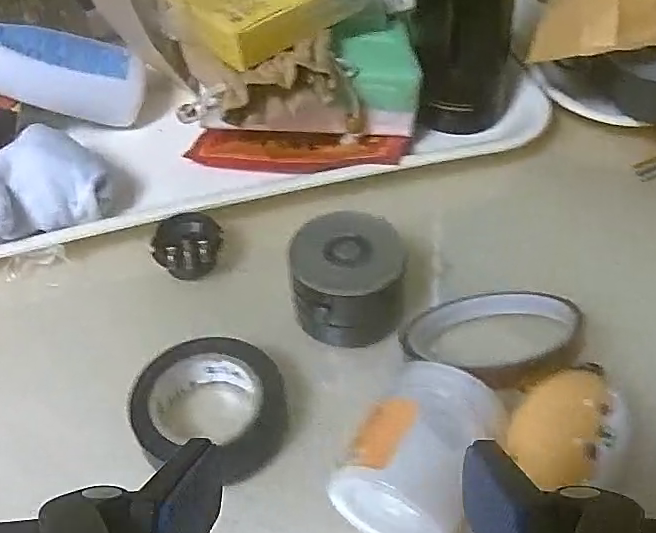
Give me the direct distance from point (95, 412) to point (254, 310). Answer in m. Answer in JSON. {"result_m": 0.099}
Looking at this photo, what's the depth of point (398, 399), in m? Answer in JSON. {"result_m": 0.286}
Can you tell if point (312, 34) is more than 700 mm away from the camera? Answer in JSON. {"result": false}
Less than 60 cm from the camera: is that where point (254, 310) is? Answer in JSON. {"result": true}
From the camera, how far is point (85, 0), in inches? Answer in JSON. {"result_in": 20.2}
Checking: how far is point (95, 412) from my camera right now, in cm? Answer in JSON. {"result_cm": 34.7}
